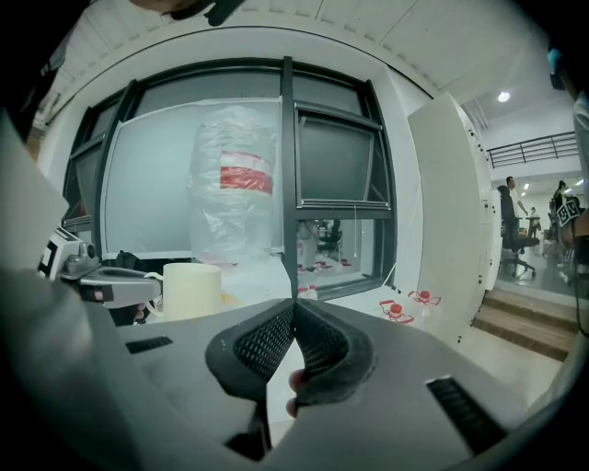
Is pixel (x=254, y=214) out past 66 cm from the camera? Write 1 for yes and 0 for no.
0
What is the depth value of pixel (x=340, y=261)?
126.3 cm
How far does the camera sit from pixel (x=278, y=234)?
96.4 cm
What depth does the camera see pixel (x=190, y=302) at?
14.9 cm
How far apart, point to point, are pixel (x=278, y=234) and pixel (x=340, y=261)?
67.4 cm
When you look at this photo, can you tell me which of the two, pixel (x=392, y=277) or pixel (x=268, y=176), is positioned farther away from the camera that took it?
pixel (x=392, y=277)
